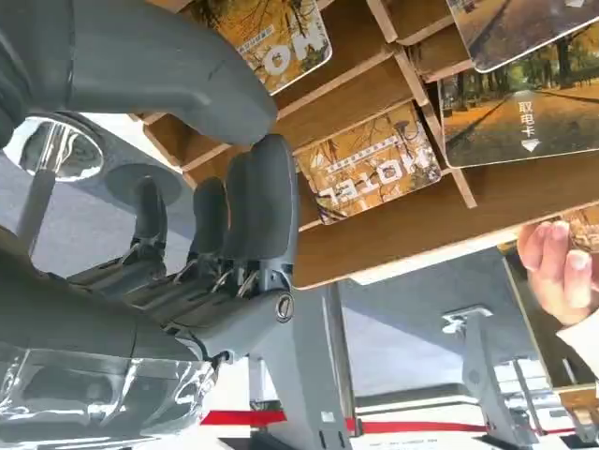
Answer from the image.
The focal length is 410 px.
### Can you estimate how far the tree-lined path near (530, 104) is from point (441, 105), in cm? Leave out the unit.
3.0

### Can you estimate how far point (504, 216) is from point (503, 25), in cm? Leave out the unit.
8.2

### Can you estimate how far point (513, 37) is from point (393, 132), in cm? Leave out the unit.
5.8

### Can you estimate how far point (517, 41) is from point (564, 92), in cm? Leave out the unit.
3.8

